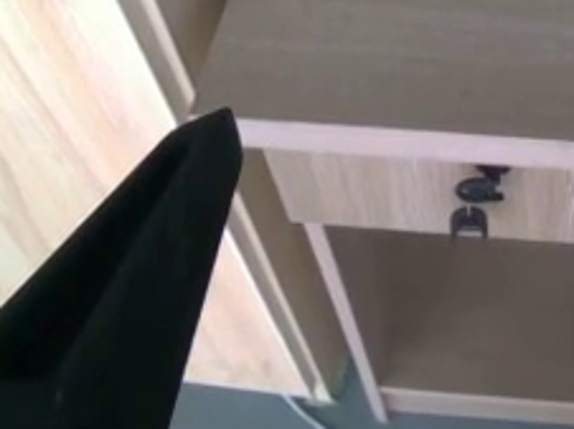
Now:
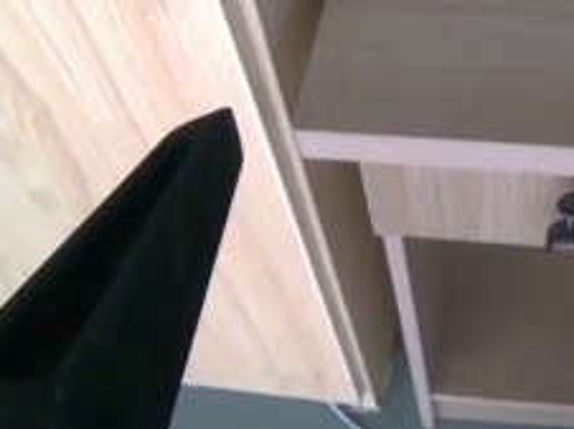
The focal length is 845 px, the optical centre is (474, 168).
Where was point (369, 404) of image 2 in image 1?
[322, 397]
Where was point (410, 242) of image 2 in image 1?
[331, 231]
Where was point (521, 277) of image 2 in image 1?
[474, 272]
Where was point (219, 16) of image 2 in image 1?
[112, 2]
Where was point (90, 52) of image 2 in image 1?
out of view
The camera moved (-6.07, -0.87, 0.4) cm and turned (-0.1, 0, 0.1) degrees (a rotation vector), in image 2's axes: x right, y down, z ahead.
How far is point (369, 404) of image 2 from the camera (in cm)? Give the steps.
Same point in image 1: (322, 397)
Lens distortion: small
Without the rotation = (322, 397) rotated by (0.1, 0, -0.1) degrees = (322, 396)
Parallax in x = 322 − 369 = -47 px
Pixels from centre = 322 − 474 = -152 px
Depth = (focal length × move right − pixels from centre × move ahead) ÷ parallax = (845 × (-6.07) − (-152) × 0.4) ÷ (-47) = (-5129.15 − (-60.8)) ÷ (-47) = -5068.35 ÷ (-47) = 107.8 cm
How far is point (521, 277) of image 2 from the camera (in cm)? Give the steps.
Same point in image 1: (474, 272)
Lens distortion: small
Without the rotation = (474, 272) rotated by (0.1, 0, -0.1) degrees = (474, 271)
Parallax in x = 474 − 521 = -47 px
Pixels from centre = 474 − 474 = 0 px
Depth = (focal length × move right − pixels from centre × move ahead) ÷ parallax = (845 × (-6.07) − 0 × 0.4) ÷ (-47) = (-5129.15 − 0) ÷ (-47) = -5129.15 ÷ (-47) = 109.1 cm
